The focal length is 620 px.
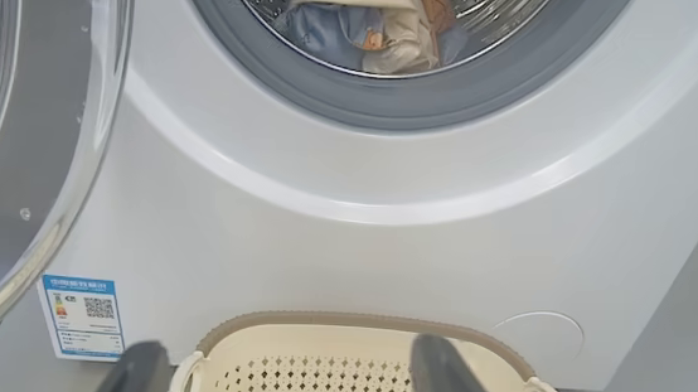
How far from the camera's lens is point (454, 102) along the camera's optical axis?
47.0 cm

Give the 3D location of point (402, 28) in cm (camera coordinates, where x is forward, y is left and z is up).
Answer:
(53.0, -4.3, 13.8)

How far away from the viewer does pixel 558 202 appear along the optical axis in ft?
1.64

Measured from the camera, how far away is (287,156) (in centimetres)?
48.5

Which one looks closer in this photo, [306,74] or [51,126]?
[51,126]

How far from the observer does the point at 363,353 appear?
21.05 inches

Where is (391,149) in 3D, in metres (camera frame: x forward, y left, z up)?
(0.487, -0.032, 0.035)

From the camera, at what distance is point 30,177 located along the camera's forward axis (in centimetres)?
26.4

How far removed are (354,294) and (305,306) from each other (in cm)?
4.6

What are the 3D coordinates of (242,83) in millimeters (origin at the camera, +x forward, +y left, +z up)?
(450, 78, 80)

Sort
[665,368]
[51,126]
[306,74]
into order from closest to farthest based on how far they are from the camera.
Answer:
[51,126] < [306,74] < [665,368]

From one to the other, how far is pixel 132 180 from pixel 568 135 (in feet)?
1.10

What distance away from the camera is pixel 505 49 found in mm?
482

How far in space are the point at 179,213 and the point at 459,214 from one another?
225mm

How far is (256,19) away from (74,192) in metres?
0.24

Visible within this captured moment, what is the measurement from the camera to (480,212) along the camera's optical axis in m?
0.50

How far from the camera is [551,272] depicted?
1.772 feet

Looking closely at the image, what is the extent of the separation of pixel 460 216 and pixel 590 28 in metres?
0.16

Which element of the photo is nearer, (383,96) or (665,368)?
(383,96)

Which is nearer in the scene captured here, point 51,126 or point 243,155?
point 51,126

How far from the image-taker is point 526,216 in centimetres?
50.6

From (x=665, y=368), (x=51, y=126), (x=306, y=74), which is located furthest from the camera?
(x=665, y=368)

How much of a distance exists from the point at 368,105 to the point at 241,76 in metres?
0.10
